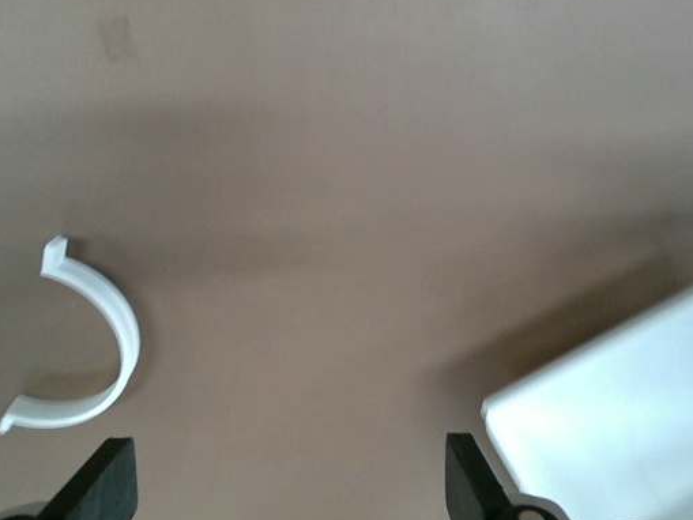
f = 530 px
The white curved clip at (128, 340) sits 17.8 in from the camera.
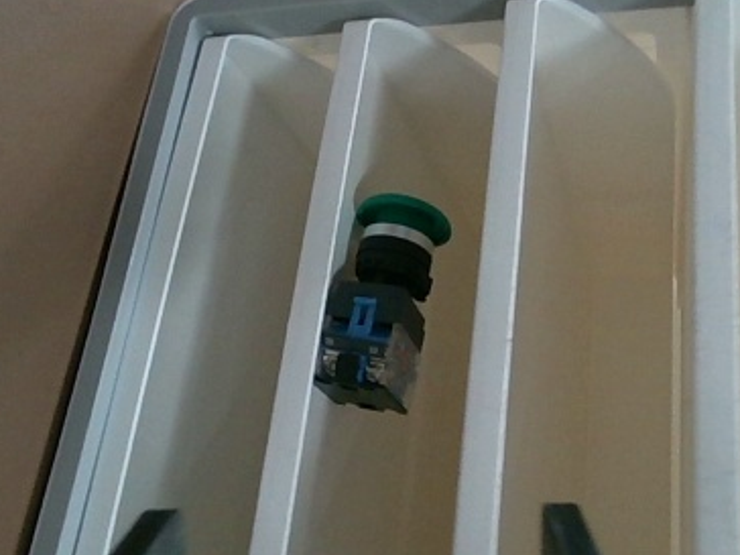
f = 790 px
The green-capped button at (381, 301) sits 11.1 in from the camera.
